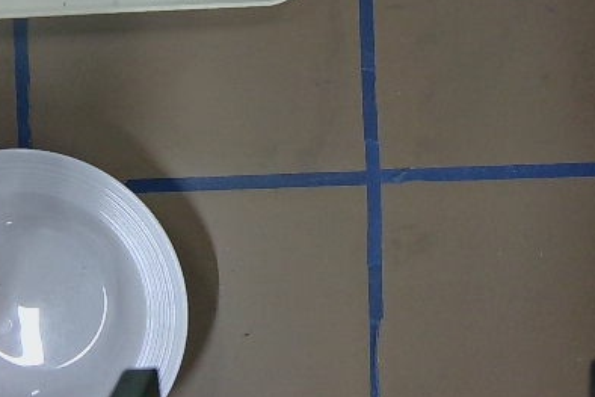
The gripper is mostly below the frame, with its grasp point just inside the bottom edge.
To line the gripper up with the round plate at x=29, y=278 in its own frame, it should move 21.6 cm to the left and 8.5 cm down.
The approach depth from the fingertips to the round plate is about 32.4 cm.
